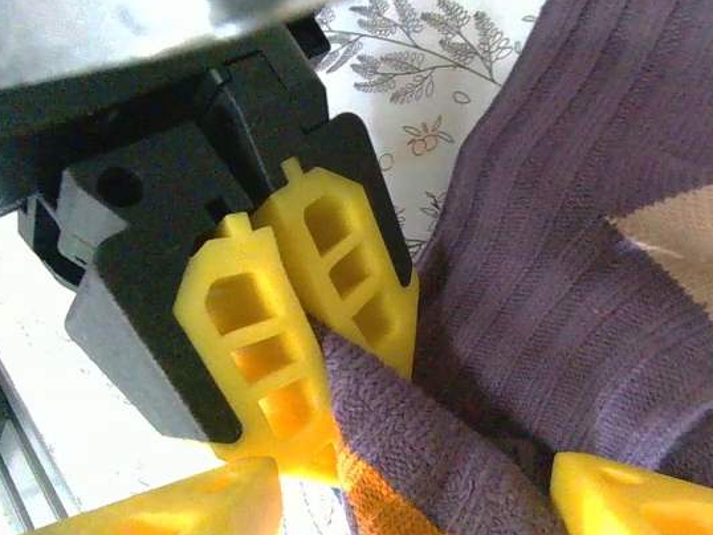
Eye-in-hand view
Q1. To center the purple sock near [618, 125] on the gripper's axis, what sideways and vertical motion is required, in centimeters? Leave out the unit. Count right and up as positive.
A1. 4.9, 5.4

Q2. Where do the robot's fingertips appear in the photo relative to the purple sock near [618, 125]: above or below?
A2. below

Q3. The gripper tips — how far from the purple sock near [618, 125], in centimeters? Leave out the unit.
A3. 9.2

